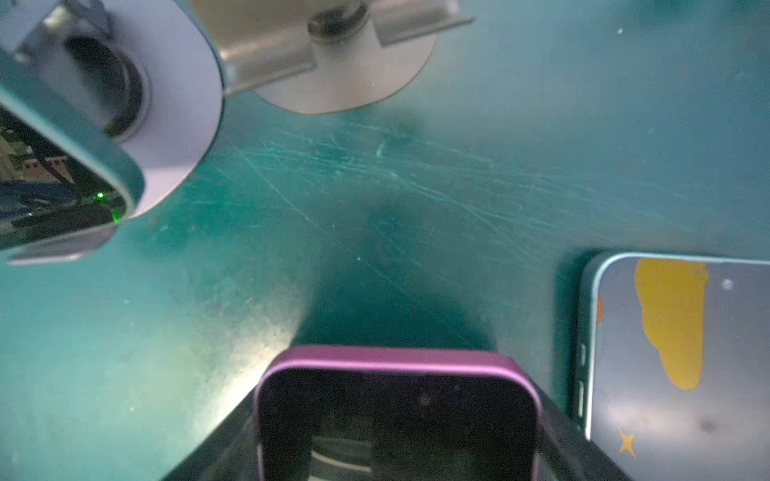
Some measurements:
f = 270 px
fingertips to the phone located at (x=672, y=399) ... right: 100 mm / down: 7 mm / back: 5 mm
